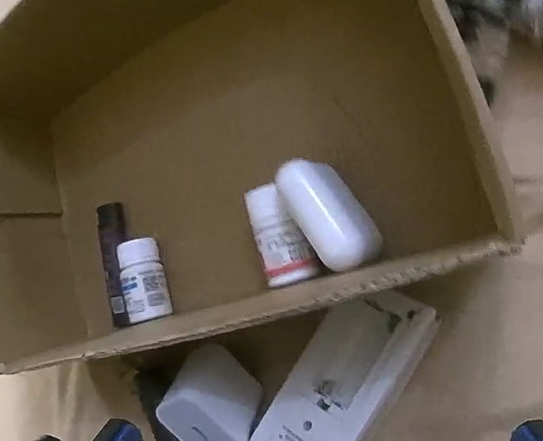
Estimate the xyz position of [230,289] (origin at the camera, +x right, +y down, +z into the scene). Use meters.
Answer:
(-0.022, 0.037, 0.243)

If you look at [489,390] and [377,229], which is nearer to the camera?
[489,390]

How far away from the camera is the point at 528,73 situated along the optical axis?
8.09 inches

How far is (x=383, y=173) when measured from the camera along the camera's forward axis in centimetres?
21.0

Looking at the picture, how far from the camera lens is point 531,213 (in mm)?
178

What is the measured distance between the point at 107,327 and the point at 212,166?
133 millimetres

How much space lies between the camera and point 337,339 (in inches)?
7.50

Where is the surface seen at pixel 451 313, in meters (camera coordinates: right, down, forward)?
(0.077, 0.039, 0.180)

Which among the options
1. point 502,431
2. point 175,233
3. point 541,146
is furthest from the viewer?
point 175,233

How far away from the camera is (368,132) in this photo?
0.705 feet

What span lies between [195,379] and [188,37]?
0.20 m

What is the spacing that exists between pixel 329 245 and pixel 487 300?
0.07m

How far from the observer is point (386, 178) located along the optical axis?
0.21 m

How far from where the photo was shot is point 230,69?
25.2 cm

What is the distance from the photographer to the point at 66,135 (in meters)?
0.32

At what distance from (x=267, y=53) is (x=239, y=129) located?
0.05 metres

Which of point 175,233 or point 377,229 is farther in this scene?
point 175,233

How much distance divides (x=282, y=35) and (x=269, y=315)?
6.69 inches

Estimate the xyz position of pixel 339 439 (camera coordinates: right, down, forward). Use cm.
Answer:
(2.7, 8.9, 16.6)

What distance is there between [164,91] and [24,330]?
0.18m

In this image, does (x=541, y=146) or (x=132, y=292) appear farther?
(x=132, y=292)

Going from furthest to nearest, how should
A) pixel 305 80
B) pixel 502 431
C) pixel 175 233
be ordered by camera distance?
pixel 175 233 > pixel 305 80 > pixel 502 431

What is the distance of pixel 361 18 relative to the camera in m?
0.22
